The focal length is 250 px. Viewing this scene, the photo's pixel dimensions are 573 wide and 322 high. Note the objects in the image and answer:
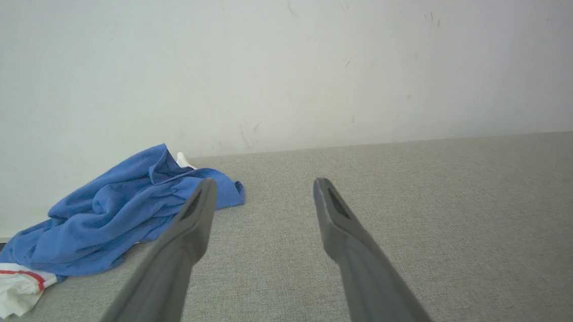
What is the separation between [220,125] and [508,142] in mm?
568

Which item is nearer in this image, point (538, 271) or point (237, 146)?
point (538, 271)

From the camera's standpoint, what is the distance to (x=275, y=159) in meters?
0.43

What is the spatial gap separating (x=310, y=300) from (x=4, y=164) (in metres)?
0.83

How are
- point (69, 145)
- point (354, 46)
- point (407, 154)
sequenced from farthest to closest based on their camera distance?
point (69, 145), point (354, 46), point (407, 154)

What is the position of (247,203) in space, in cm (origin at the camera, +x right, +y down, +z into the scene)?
(-5.2, 5.6, 33.3)

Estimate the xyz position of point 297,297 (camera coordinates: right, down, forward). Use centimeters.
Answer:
(1.0, 12.0, 22.6)

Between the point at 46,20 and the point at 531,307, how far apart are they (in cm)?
79.0

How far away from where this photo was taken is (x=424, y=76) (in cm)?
55.6

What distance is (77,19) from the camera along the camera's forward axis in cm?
42.5

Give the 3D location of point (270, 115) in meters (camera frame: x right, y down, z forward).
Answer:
(-0.037, -0.104, 0.574)

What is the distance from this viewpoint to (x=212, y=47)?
0.48 m

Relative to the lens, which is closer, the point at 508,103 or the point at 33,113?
the point at 33,113

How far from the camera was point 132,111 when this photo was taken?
53.7cm

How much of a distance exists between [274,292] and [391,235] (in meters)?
0.14

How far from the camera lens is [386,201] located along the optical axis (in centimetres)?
32.2

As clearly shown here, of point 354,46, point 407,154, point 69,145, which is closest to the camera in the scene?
point 407,154

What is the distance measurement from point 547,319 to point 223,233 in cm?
30.3

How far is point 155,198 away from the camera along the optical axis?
287 mm

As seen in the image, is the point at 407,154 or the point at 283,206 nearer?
the point at 283,206

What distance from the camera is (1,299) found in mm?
218

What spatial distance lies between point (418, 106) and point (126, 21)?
643 mm

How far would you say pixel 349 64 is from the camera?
1.724ft
